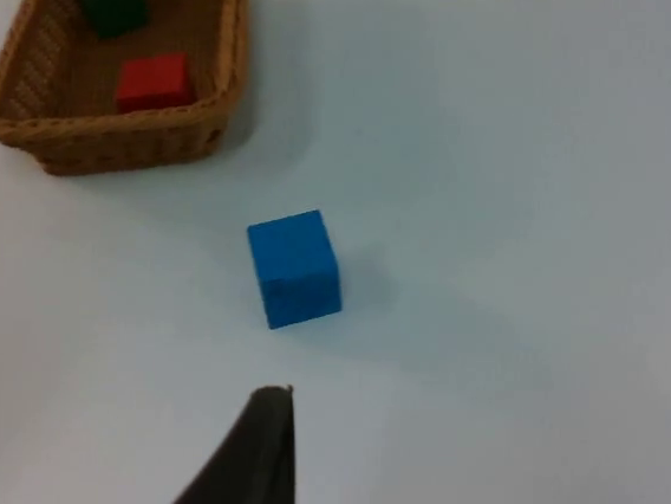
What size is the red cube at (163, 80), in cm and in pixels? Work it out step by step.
Real size: about 5.3 cm
Edges: (117, 88), (190, 77)
Size in the image = sqrt((190 - 117)^2 + (88 - 77)^2) = 74 px
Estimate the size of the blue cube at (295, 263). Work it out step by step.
Real size: about 6.7 cm
Edges: (284, 217), (308, 319)
Size in the image = sqrt((308 - 284)^2 + (319 - 217)^2) = 105 px
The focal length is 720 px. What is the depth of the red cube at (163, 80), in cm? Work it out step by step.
Distance from the camera = focal length * real size / size in the image = 720 * 5.3 / 74 = 51.6 cm
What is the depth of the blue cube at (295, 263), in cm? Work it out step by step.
Distance from the camera = focal length * real size / size in the image = 720 * 6.7 / 105 = 45.9 cm
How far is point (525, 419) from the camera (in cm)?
41.3
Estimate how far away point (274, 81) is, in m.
0.631
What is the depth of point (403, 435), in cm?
41.1
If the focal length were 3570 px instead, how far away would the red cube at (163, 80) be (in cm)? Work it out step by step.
Distance from the camera = focal length * real size / size in the image = 3570 * 5.3 / 74 = 255.7 cm
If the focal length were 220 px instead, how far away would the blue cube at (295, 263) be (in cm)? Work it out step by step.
Distance from the camera = focal length * real size / size in the image = 220 * 6.7 / 105 = 14.0 cm
